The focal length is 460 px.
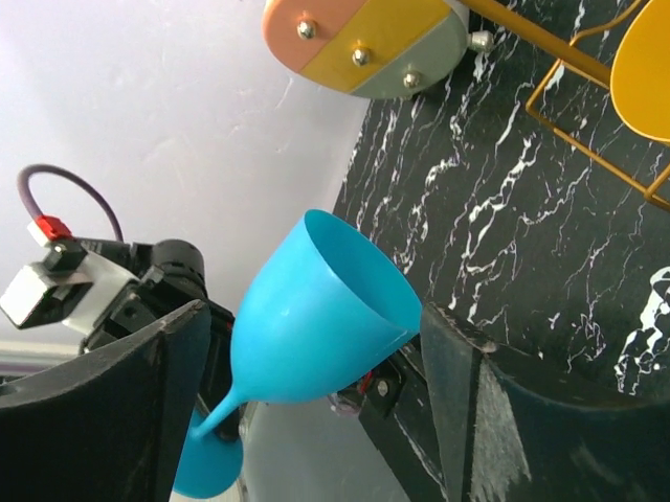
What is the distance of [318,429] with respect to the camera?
75.8 centimetres

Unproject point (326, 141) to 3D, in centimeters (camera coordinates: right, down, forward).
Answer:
(-1.6, -19.9, 83.0)

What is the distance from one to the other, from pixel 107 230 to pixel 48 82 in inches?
9.31

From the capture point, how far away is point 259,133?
2.569ft

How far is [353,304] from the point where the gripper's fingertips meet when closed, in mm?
51

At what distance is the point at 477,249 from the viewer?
511 mm

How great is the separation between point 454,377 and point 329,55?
1.748ft

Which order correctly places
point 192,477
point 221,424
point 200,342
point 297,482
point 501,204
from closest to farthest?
point 200,342, point 192,477, point 221,424, point 501,204, point 297,482

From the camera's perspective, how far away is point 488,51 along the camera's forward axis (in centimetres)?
54.8

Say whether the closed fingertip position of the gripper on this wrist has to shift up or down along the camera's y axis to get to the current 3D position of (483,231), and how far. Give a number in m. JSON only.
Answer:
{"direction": "up", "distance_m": 0.041}

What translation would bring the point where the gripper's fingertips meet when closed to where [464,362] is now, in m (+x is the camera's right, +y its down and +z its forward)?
(0.036, 0.006, -0.048)

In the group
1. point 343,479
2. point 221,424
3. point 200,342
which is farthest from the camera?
point 343,479

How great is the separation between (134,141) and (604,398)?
0.772 m

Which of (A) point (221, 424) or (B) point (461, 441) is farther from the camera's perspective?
(A) point (221, 424)

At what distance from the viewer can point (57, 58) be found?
2.109ft

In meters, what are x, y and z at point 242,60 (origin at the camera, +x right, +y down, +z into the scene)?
(-0.148, -0.306, 0.728)

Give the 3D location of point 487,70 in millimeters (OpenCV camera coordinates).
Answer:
(184, -218, 548)

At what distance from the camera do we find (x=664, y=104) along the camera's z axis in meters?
0.229

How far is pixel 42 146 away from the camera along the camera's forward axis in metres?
0.679

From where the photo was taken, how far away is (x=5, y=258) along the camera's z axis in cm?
72.1

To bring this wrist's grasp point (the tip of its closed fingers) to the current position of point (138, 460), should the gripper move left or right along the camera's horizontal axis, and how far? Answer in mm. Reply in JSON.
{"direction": "left", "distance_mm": 34}

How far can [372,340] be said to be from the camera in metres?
0.206

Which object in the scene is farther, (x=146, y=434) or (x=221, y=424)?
(x=221, y=424)

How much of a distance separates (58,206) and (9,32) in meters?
0.248

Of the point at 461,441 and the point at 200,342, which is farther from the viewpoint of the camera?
the point at 200,342

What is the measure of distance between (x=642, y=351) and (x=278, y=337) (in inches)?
11.42

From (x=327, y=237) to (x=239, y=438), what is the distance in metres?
0.153
